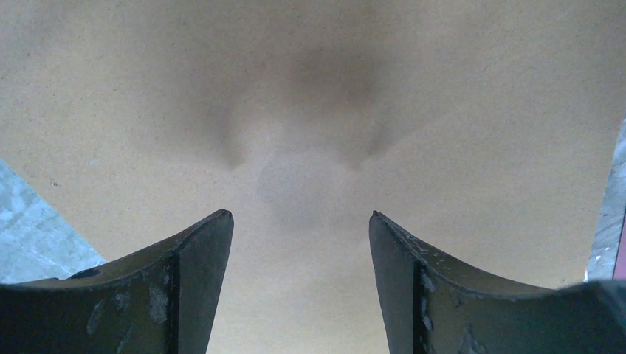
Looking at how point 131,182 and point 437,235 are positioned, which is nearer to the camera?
point 131,182

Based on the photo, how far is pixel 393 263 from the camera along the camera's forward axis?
4.11 inches

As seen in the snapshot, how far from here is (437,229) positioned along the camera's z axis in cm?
20.2

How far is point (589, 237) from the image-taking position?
21.1 centimetres

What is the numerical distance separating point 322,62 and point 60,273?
22.2cm

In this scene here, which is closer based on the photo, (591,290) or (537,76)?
(591,290)

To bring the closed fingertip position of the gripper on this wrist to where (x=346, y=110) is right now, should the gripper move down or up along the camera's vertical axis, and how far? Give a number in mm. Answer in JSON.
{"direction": "up", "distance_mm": 51}

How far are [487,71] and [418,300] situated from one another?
118mm

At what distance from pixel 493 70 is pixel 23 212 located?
265 millimetres

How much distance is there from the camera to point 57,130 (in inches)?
6.14

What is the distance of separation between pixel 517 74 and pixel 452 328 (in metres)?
0.136

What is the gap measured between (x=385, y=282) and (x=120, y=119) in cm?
14.3

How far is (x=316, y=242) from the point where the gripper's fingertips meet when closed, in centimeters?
6.1

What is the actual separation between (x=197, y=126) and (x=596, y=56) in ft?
0.626

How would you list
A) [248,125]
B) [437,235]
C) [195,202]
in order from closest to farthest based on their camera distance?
[248,125] < [195,202] < [437,235]

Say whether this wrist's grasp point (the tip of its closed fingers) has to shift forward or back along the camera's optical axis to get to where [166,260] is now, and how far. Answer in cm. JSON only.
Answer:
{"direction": "back", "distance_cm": 6.3}

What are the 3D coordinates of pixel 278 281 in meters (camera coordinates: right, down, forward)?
(-0.024, 0.072, 0.225)

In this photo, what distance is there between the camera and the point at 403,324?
9.4 centimetres

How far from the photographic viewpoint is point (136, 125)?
156 millimetres

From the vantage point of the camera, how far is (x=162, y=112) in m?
0.153

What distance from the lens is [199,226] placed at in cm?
11.7

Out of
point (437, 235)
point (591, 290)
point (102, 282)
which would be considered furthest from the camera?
point (437, 235)

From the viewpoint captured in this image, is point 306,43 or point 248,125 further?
point 248,125

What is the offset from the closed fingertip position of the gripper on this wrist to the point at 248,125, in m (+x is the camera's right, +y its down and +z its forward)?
(-0.026, -0.044, 0.009)

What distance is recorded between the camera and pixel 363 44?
0.139 metres

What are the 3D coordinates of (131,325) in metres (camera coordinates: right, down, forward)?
(-0.039, 0.031, 0.067)

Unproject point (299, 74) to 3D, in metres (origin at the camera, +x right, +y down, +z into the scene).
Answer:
(-0.006, -0.048, 0.145)
